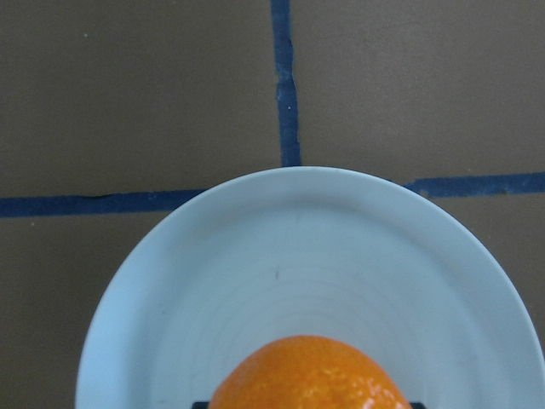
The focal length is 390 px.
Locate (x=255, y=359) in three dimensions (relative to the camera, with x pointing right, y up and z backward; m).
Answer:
(-0.006, -0.057, -0.144)

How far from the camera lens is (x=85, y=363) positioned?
16.2cm

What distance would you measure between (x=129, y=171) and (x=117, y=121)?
0.027m

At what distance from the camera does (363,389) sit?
12.7 cm

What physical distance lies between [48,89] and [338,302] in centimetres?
18.0

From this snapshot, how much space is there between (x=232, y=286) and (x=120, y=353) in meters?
0.056

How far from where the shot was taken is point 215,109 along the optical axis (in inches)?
7.80

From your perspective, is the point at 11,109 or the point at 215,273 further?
the point at 11,109

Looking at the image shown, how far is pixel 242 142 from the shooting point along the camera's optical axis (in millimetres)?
195

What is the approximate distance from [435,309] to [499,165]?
76 mm

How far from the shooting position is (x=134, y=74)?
203 mm

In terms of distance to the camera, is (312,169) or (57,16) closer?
(312,169)

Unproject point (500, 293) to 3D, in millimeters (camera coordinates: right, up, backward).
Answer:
(94, -37, -163)

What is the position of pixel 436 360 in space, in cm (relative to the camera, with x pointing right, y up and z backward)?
(7.1, -6.9, -17.2)

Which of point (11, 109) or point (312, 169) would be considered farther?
point (11, 109)

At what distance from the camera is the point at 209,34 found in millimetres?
205

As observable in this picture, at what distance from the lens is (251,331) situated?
177 millimetres

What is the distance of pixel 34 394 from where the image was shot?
18.0cm

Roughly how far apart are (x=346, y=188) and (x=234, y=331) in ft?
0.266

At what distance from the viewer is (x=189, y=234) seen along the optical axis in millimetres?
175

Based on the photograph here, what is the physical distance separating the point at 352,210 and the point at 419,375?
7.8cm
